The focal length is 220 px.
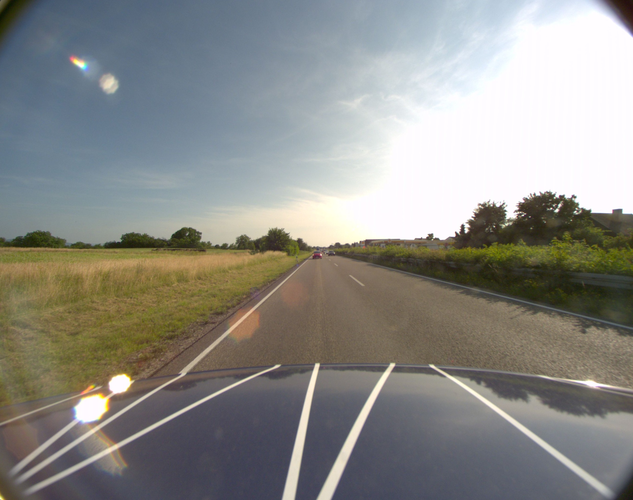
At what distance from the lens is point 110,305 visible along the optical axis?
7049mm

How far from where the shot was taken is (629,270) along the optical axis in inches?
210

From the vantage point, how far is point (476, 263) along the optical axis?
9303 millimetres

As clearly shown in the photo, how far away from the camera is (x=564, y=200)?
80.2ft

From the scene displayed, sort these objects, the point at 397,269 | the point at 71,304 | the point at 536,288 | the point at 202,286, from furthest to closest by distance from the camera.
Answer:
the point at 397,269
the point at 202,286
the point at 71,304
the point at 536,288

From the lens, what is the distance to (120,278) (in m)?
9.78

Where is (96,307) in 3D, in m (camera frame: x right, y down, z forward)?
(-6.66, 1.65, 6.67)

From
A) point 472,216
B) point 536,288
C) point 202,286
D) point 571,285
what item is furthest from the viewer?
point 472,216

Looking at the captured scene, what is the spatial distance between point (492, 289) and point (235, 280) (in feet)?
43.9

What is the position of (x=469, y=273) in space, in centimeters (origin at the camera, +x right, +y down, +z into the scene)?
(665, 91, 974)

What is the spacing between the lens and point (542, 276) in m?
6.51

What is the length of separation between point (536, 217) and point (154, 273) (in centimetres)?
3776

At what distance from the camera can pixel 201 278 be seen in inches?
500

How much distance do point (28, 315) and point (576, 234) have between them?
37336 mm

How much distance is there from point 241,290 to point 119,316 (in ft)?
13.4

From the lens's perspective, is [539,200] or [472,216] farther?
[472,216]

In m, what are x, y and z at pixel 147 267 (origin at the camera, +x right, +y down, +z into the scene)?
(-10.25, 0.91, 13.42)

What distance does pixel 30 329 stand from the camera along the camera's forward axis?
16.3ft

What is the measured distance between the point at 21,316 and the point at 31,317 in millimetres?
262

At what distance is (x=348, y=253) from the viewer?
165 ft

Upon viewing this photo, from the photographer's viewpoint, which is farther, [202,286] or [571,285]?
[202,286]

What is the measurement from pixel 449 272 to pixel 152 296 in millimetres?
13405

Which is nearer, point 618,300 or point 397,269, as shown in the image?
point 618,300
